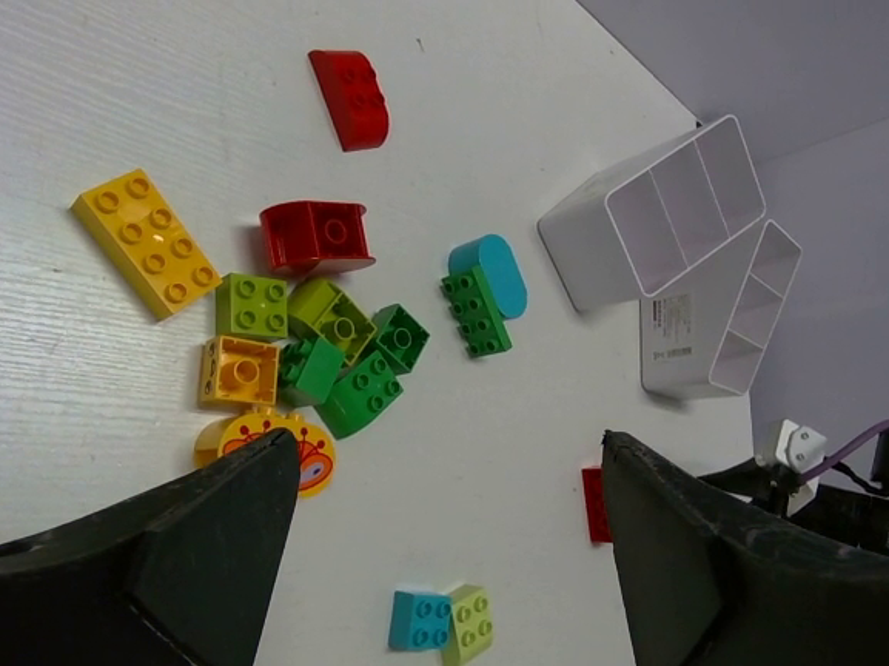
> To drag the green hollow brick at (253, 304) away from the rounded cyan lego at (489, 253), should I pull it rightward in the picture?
no
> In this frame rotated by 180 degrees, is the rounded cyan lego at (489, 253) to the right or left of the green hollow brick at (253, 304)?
left
